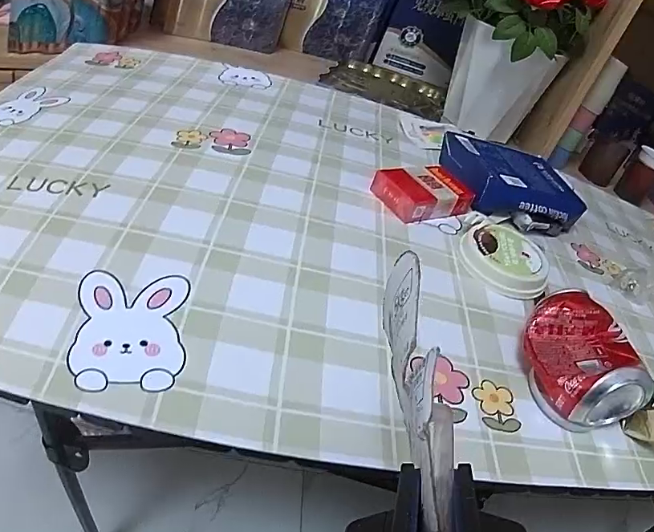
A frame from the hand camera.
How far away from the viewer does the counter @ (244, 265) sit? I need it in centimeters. 34.1 cm
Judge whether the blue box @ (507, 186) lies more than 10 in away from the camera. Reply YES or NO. YES
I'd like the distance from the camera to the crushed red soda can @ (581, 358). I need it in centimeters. 30.8 cm
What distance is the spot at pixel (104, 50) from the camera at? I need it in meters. 0.609 m
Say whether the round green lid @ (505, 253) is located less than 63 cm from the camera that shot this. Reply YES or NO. YES
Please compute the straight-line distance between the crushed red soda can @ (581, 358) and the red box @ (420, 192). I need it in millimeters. 211 mm
